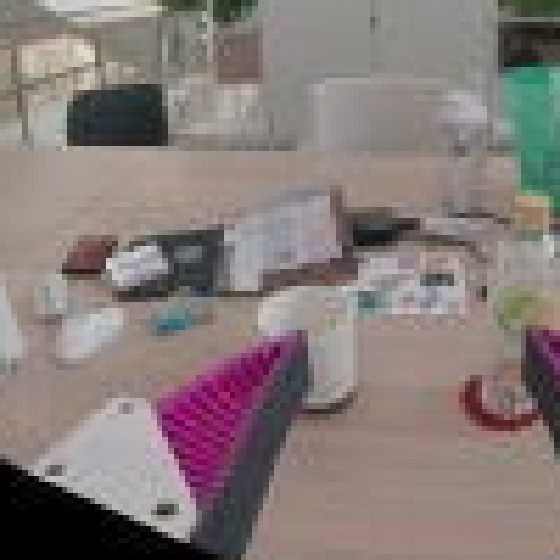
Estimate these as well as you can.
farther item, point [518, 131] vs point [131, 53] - Point [131, 53].
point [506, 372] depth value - 1.3 ft.
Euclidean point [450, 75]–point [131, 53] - 11.8 ft.
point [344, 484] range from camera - 1.3 ft.
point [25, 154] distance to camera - 4.8 ft.
